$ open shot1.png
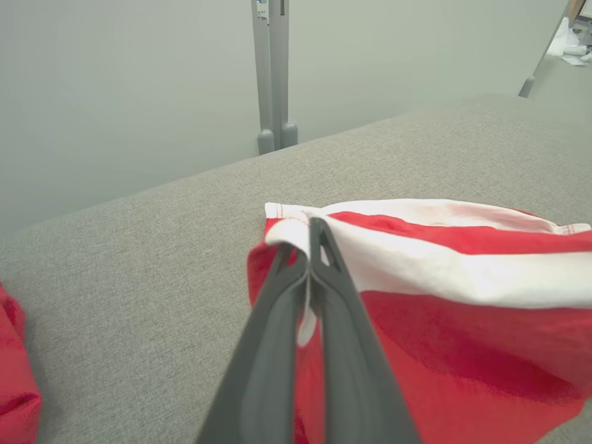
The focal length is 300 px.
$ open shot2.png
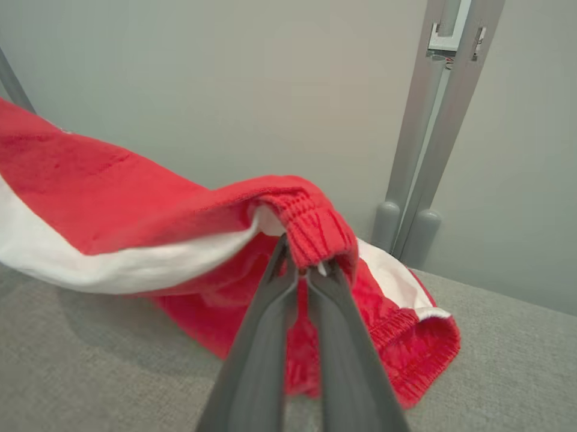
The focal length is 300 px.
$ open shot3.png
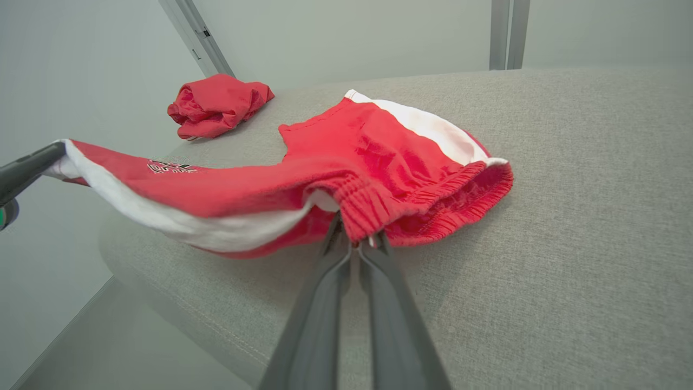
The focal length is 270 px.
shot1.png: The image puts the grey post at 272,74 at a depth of 621 mm.
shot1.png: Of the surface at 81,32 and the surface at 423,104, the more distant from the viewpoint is the surface at 423,104.
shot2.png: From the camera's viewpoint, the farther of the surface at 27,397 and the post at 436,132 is the post at 436,132.
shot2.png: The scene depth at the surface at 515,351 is 211 mm.
